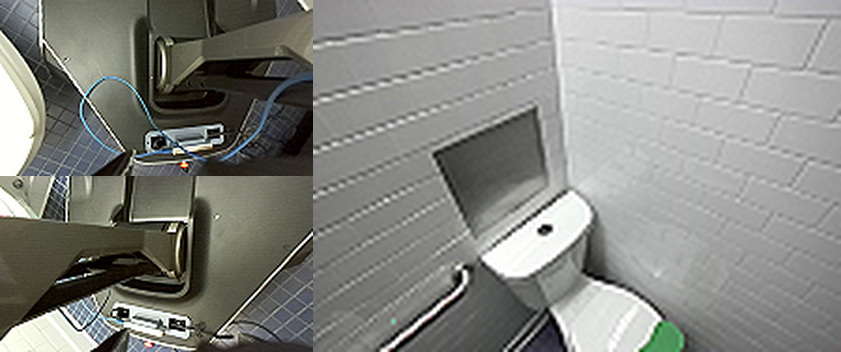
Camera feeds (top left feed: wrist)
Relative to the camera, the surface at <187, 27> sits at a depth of 46 centimetres.
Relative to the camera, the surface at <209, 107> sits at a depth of 43 centimetres.
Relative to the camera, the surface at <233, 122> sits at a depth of 49 centimetres.
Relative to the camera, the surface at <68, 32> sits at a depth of 36 centimetres.
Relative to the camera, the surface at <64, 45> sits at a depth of 35 centimetres.
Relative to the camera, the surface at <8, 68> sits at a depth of 23 centimetres.
